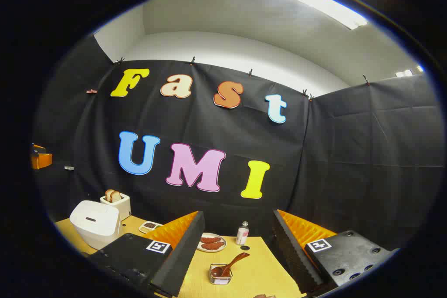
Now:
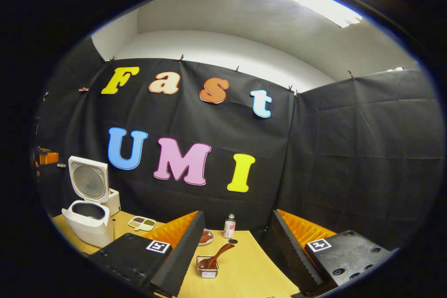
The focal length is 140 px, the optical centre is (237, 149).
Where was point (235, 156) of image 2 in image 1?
[250, 163]
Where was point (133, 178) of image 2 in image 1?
[145, 184]
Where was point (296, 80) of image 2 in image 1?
[310, 84]
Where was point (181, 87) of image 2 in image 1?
[194, 91]
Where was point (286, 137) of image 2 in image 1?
[301, 143]
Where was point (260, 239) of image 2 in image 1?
[271, 245]
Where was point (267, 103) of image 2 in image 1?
[282, 108]
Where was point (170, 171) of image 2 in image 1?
[183, 177]
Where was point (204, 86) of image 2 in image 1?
[217, 90]
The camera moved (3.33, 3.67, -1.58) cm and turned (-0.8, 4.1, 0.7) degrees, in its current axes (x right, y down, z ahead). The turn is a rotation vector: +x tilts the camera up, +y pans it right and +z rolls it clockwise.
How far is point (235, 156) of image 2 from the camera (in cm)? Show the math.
Match in image 1: (250, 163)
Lens distortion: small
With the camera's turn undone = (250, 163) rotated by (0.8, -4.1, -0.7) degrees = (240, 161)
Disparity in x = 240 − 235 = 5 px, too small to triangulate
Estimated depth ≈ 94.9 cm
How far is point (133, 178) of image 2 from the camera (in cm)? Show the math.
Match in image 1: (145, 184)
Lens distortion: too large to triangulate
Estimated depth ≈ 75.0 cm
